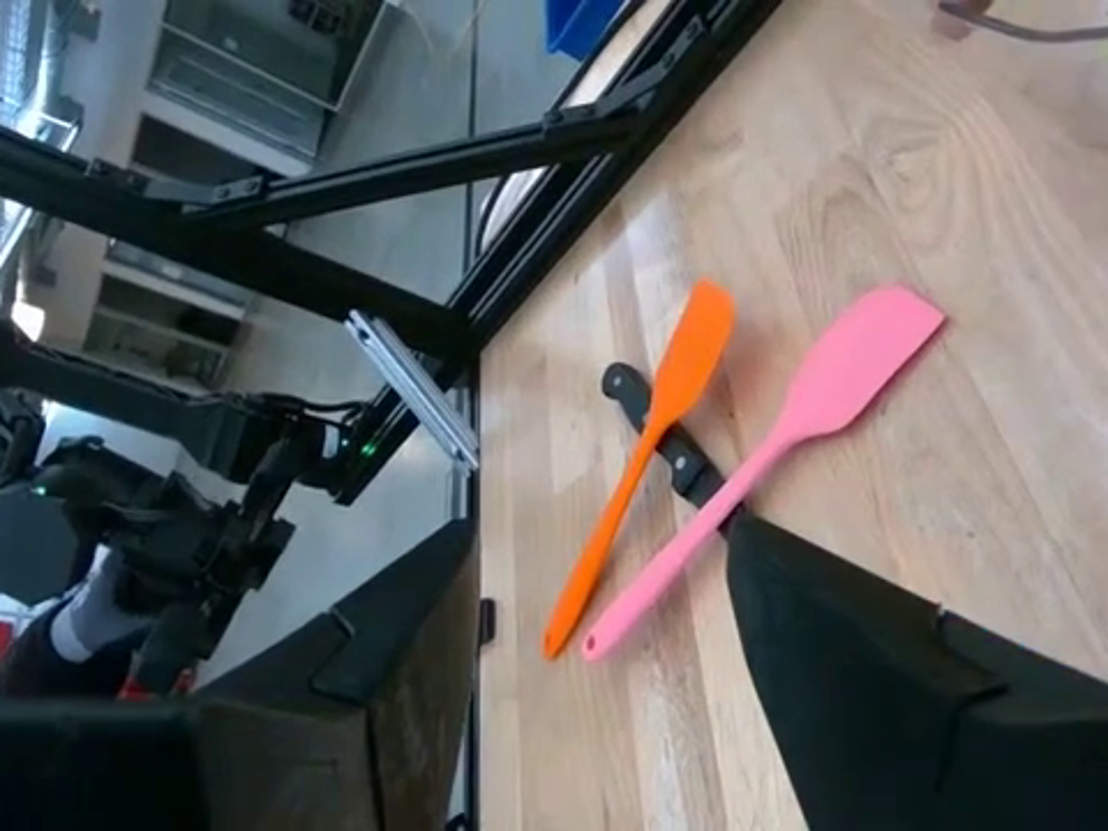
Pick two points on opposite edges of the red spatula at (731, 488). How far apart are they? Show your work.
True size ≈ 20.3 cm
Opposite edges: (581, 647), (913, 297)
Apparent size = sqrt((913 - 581)^2 + (647 - 297)^2) = 482 px
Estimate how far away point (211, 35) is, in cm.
481.8
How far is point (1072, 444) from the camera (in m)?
0.208
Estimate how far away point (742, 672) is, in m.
0.284
